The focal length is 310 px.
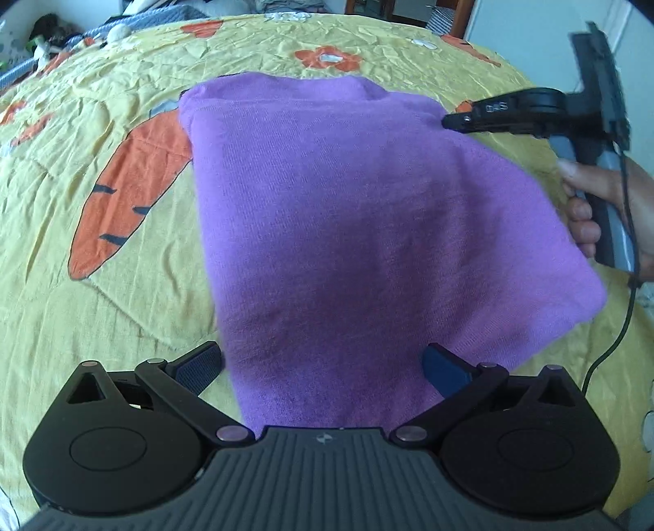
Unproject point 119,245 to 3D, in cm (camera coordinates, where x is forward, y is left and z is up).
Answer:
(17.1, 13.7, 2.0)

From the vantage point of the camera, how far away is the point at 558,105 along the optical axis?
0.143 metres

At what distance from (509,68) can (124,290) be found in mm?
805

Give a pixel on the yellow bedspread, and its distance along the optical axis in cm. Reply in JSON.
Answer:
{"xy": [82, 311], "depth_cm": 14.6}

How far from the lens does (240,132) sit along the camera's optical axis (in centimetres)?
16.0

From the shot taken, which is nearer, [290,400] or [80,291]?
[290,400]

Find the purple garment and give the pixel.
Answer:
(368,213)

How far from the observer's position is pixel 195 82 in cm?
28.8

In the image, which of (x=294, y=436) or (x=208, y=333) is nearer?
(x=294, y=436)

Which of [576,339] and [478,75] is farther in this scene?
[478,75]

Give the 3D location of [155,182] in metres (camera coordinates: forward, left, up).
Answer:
(0.200, 0.128, 0.070)

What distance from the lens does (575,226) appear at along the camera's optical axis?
0.194 m

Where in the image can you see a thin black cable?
[618,342]

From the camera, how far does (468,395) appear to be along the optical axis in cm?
7.4

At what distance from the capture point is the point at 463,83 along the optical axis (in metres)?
0.361

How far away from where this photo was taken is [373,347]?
0.132m

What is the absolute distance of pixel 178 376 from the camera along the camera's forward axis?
0.095 m

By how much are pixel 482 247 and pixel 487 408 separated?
0.120 m

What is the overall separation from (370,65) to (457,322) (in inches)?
14.55

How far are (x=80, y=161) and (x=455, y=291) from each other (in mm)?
334
